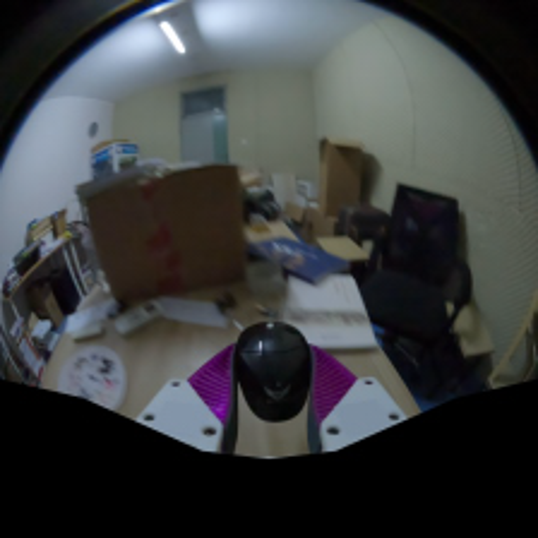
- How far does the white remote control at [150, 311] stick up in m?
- Its top is 0.018 m up.
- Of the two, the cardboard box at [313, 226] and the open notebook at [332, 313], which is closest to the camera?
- The open notebook is in front.
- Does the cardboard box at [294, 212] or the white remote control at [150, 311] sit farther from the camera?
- The cardboard box is more distant.
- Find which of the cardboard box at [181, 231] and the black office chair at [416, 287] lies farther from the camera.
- The black office chair is the more distant one.
